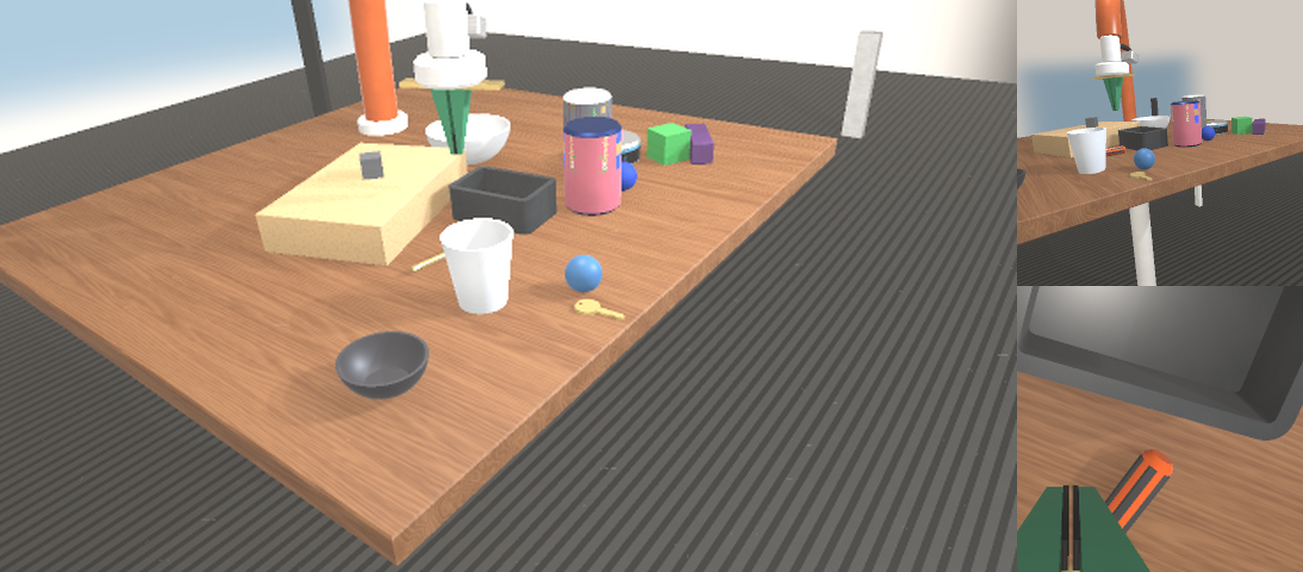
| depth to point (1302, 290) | 8.0 inches. |
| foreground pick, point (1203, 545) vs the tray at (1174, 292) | The tray at (1174, 292). |
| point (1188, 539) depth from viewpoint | 10.5 inches. |
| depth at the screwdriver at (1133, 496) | 9.0 inches. |
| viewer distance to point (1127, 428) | 9.3 inches. |
